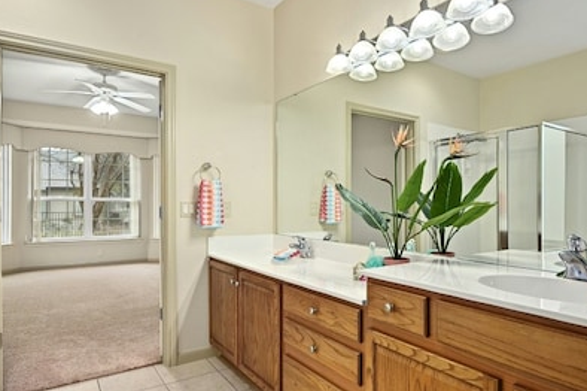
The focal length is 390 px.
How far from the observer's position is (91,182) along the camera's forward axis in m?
7.15

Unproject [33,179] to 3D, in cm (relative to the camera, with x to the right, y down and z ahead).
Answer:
(-432, -24, 666)

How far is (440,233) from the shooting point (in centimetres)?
179

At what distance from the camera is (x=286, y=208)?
304cm

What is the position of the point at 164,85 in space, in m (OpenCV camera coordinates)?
(-0.92, -0.78, 2.85)

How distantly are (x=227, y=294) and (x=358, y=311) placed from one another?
1.31m

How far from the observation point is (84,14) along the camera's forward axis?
258 centimetres

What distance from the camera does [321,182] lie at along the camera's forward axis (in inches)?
104

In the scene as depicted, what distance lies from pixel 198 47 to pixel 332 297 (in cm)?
222

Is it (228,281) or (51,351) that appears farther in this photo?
(51,351)

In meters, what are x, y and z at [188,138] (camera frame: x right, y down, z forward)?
(-0.75, -0.41, 2.86)

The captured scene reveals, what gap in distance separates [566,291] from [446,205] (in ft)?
1.82

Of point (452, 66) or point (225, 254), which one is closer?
point (452, 66)

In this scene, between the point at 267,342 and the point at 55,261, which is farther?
the point at 55,261

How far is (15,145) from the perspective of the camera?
20.8ft

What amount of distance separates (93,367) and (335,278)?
1961 mm

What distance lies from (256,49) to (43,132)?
501 centimetres

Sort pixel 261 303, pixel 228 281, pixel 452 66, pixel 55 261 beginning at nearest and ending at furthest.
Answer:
pixel 452 66, pixel 261 303, pixel 228 281, pixel 55 261

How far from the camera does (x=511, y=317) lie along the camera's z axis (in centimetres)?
98

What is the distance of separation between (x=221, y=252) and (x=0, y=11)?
1959mm

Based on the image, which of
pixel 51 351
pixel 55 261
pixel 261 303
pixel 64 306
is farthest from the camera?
pixel 55 261

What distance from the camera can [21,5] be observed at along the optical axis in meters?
2.40

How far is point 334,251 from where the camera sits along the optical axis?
8.38 ft
